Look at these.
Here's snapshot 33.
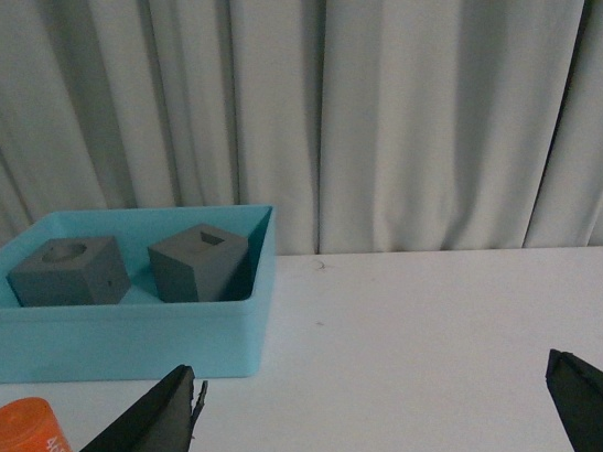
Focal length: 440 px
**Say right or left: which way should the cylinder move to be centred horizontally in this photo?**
right

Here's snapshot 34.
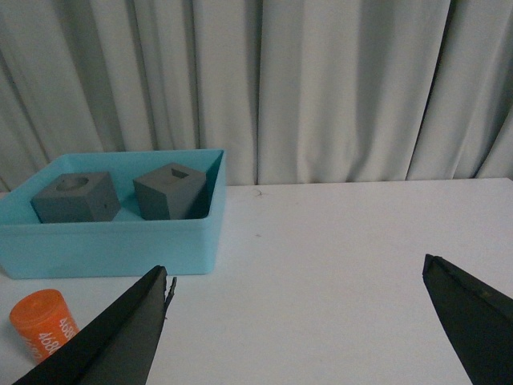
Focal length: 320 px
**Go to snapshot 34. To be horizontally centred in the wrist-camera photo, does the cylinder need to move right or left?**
right

